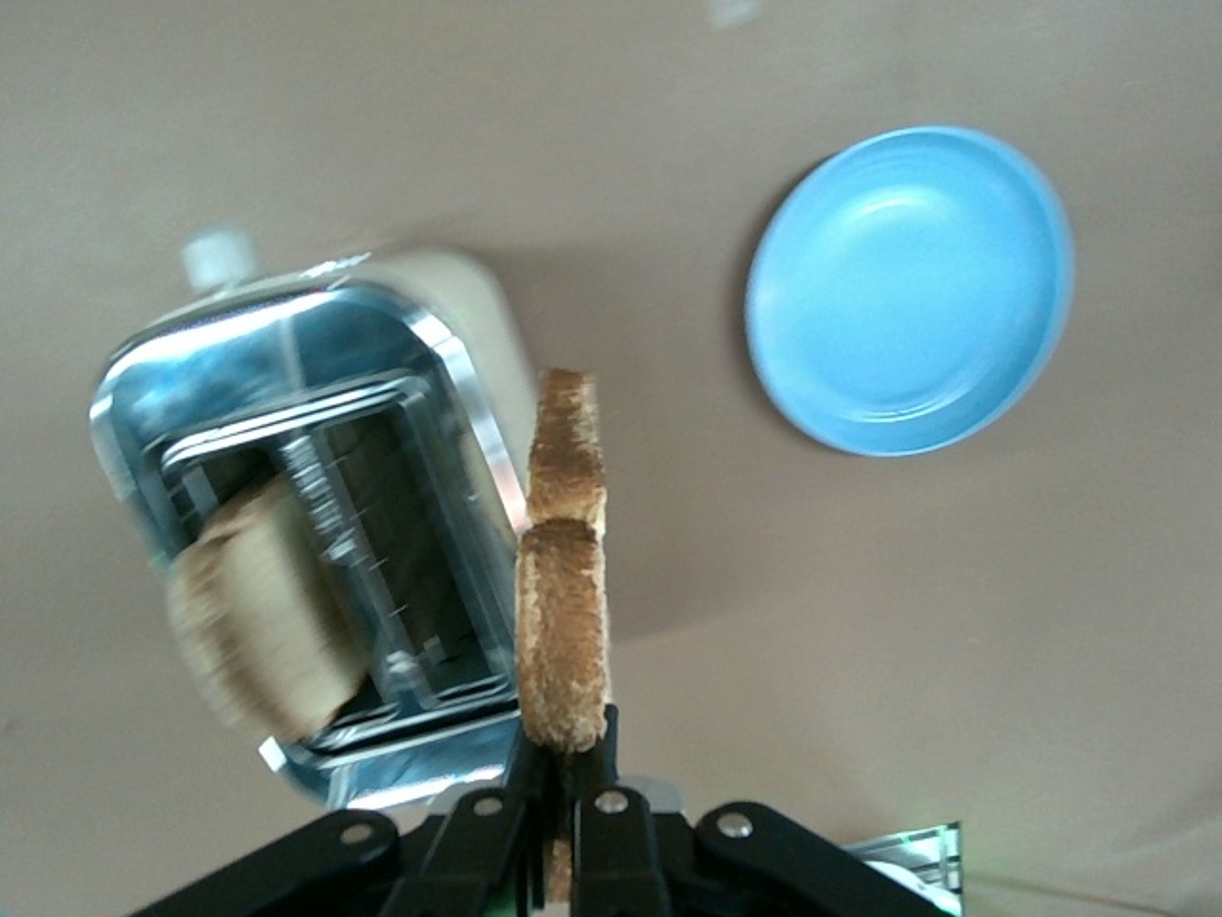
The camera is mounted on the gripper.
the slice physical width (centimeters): 1.7
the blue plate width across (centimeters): 20.5
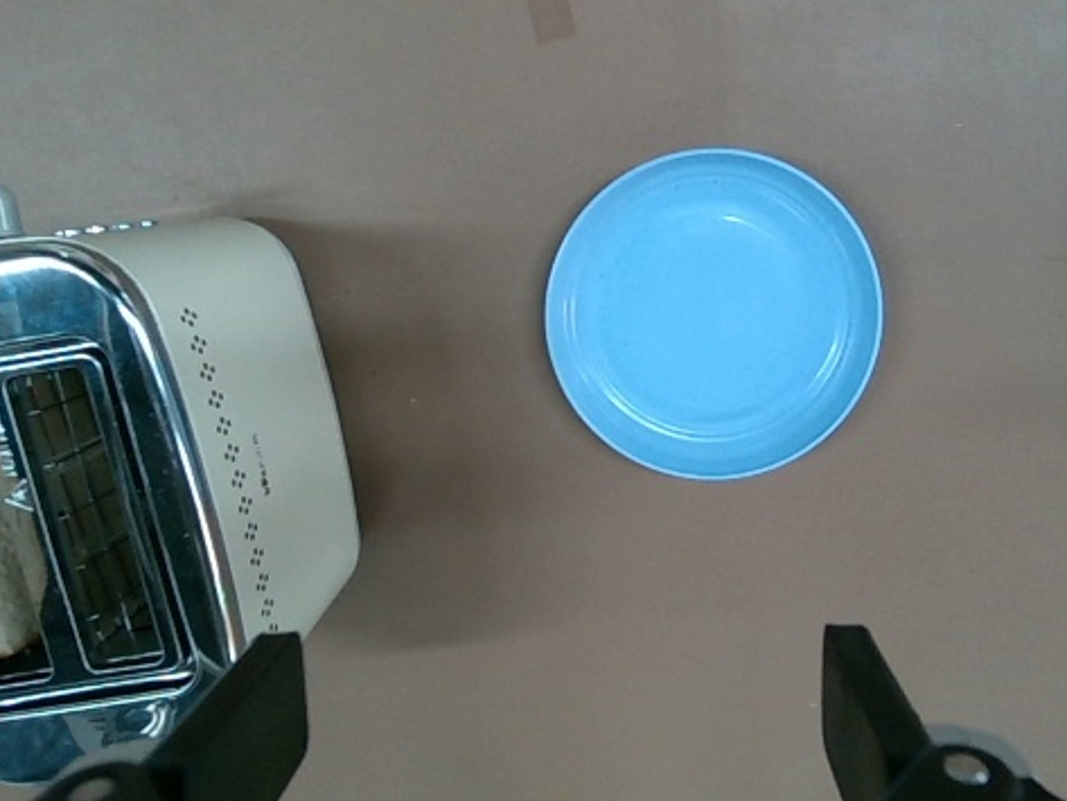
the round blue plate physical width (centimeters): 20.0
